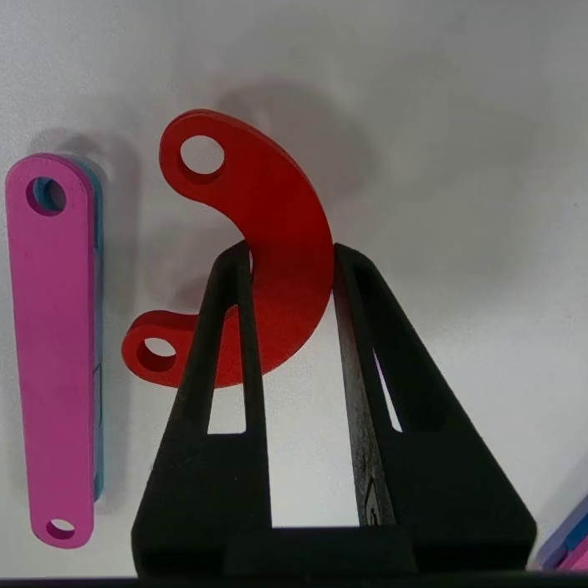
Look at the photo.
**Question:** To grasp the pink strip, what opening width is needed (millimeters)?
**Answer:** 21 mm

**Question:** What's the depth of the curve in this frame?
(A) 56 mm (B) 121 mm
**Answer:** B

